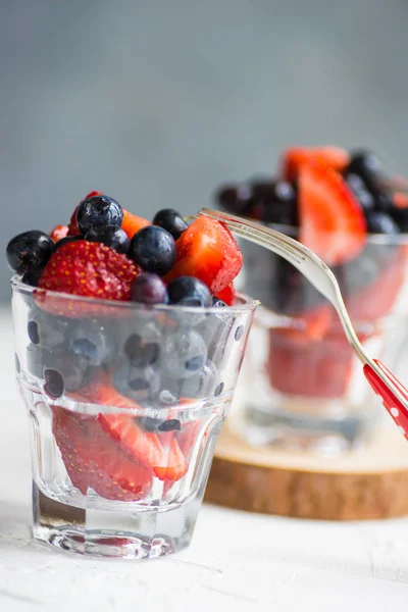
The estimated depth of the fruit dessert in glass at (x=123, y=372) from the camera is 360 millimetres.
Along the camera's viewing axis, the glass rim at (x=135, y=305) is 356 millimetres out.
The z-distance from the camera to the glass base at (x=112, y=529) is 382 millimetres.
